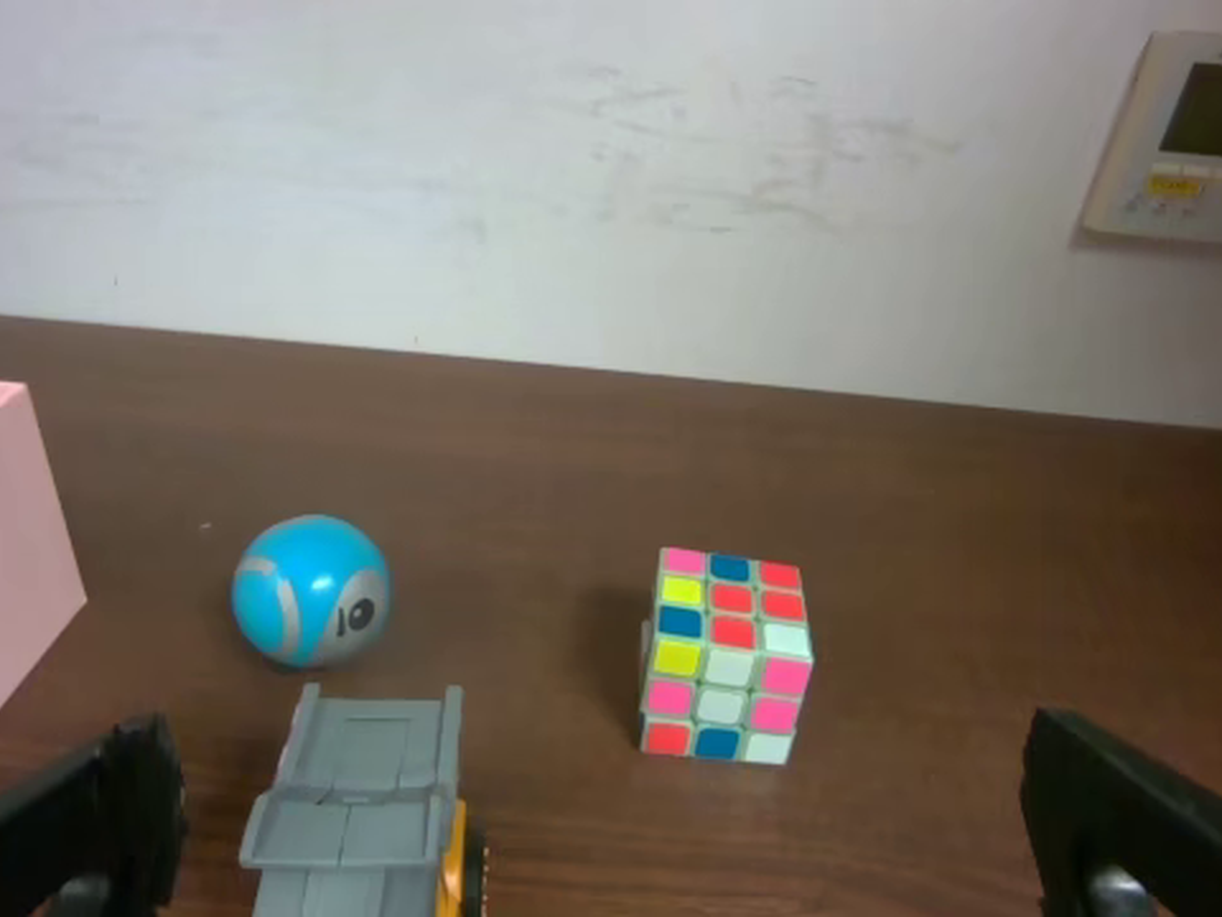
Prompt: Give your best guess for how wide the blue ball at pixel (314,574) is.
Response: 5.7 cm

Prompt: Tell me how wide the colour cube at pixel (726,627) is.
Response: 5.7 cm

